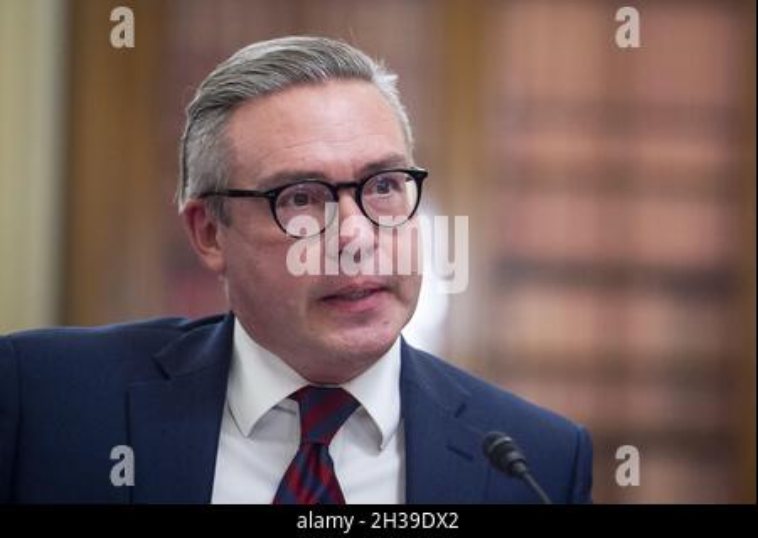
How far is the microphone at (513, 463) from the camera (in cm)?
255.3
